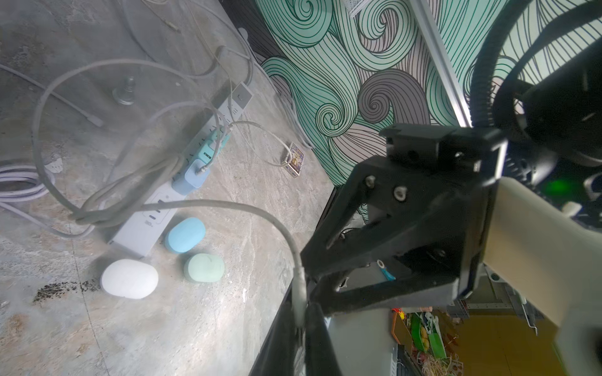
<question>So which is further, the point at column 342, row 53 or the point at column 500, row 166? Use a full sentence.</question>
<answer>Between the point at column 342, row 53 and the point at column 500, row 166, the object deeper in the scene is the point at column 342, row 53.</answer>
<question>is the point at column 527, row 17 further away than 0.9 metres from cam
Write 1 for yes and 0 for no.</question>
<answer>0</answer>
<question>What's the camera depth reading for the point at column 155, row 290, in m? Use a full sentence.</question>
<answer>From the viewpoint of this photo, the point at column 155, row 290 is 0.296 metres away.</answer>
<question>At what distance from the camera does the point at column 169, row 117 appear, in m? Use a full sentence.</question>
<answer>From where the picture was taken, the point at column 169, row 117 is about 0.390 metres away.</answer>
